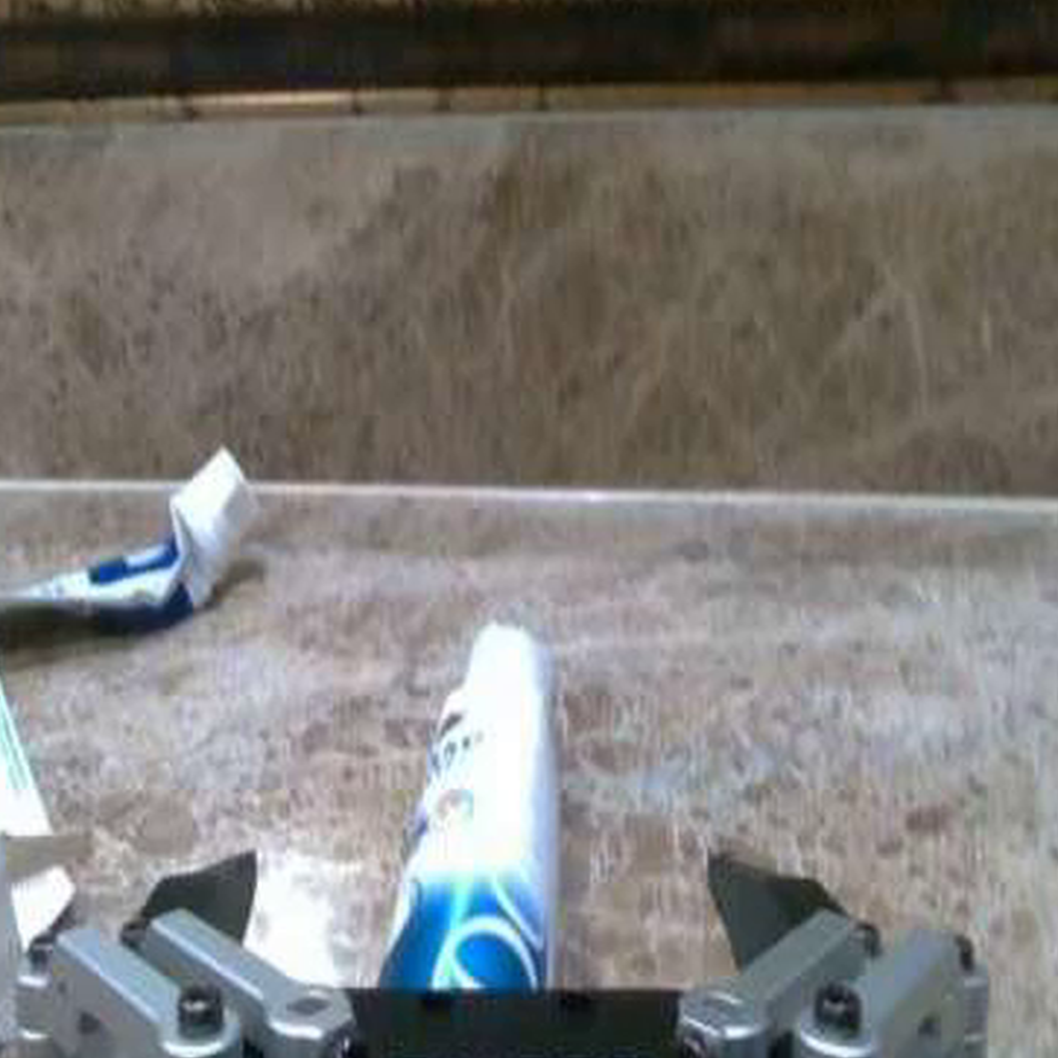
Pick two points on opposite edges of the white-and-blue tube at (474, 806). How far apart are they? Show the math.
Actual size: about 3.4 cm
Edge pixels: (416, 805), (556, 809)
Size in the image = sqrt((556 - 416)^2 + (809 - 805)^2) = 140 px
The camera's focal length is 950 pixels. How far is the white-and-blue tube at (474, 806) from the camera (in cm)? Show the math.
Depth = focal length * actual size / size in the image = 950 * 3.4 / 140 = 23.1 cm
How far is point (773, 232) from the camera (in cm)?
37.7
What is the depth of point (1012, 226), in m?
0.364
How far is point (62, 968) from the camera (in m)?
0.141
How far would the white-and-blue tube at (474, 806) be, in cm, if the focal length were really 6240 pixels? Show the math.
Depth = focal length * actual size / size in the image = 6240 * 3.4 / 140 = 151.5 cm
